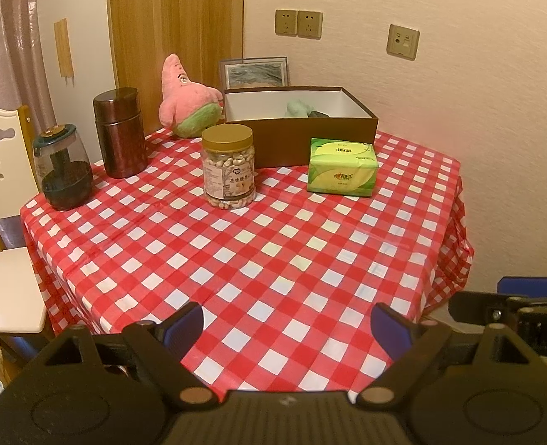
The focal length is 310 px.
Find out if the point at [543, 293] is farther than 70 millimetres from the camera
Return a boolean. True
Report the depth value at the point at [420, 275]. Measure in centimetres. Approx. 45.6 centimetres.
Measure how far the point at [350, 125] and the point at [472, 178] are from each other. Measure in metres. Approx. 0.437 metres.
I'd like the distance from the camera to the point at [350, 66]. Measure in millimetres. Approx. 838 millimetres.
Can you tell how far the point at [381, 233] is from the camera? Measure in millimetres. Approx. 540 millimetres.
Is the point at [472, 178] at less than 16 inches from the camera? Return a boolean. False
